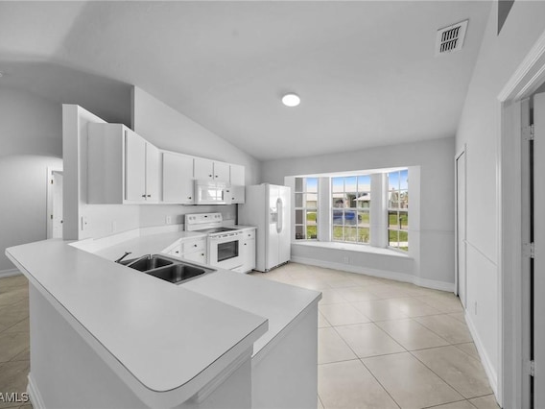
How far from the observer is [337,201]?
212 inches

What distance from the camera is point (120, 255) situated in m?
2.07

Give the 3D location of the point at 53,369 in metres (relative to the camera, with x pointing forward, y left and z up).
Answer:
(1.26, 1.19, -0.89)

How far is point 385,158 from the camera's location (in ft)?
13.9

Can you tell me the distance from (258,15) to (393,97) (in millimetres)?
1906

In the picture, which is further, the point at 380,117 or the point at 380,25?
the point at 380,117

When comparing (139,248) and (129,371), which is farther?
(139,248)

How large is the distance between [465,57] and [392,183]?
255cm

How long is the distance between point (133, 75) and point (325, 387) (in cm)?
393

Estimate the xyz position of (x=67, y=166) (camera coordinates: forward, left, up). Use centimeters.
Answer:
(202, 179, 33)

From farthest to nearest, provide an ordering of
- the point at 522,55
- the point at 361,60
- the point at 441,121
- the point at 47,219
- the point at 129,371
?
the point at 47,219 > the point at 441,121 > the point at 361,60 > the point at 522,55 > the point at 129,371

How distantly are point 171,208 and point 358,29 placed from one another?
340cm

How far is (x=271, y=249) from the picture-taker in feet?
15.6

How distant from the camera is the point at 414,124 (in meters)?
3.48

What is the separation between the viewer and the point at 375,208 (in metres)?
4.79

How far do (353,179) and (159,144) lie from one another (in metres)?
3.83

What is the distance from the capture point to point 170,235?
134 inches

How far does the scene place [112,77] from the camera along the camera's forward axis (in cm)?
302

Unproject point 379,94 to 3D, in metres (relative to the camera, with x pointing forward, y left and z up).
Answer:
(2.96, -1.35, 1.38)

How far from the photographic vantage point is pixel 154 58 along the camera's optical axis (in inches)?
106

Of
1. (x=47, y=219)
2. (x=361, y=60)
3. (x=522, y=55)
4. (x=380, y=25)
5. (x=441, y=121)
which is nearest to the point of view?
(x=522, y=55)

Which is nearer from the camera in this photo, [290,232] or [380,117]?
[380,117]

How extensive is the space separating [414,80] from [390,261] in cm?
294
